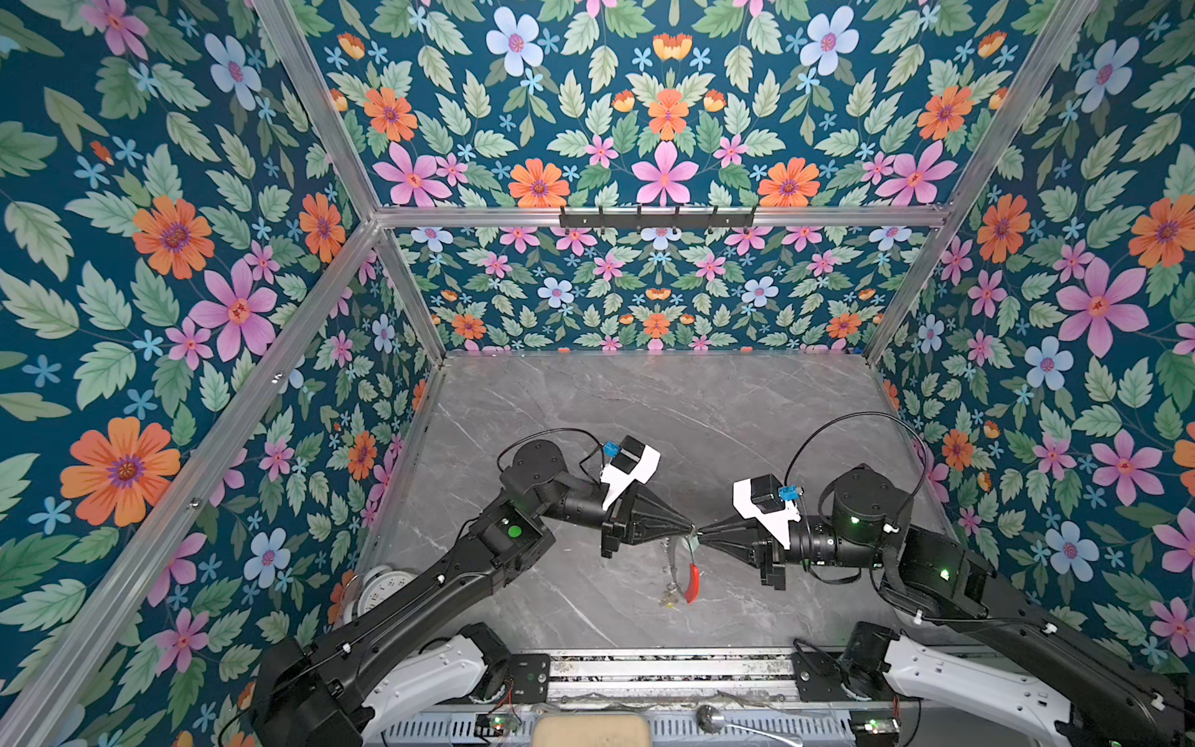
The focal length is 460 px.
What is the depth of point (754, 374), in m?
1.197
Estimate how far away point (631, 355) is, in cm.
125.1
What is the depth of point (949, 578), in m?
0.453
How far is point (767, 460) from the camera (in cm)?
102.9
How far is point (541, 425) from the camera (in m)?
1.088
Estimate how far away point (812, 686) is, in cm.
74.6
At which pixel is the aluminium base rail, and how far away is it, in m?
(770, 676), 0.765 m
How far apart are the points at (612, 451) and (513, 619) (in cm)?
49.2
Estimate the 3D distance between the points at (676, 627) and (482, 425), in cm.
62.0
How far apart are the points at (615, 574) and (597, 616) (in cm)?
7.9
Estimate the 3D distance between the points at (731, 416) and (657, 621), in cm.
49.3
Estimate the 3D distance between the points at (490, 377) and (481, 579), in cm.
75.0
